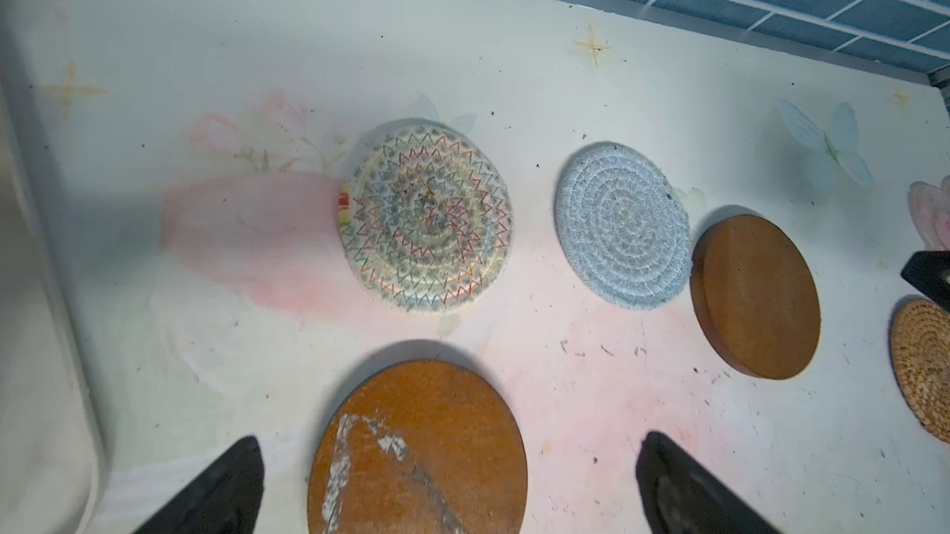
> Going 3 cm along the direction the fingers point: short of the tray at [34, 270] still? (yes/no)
yes
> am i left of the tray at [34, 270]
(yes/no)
no
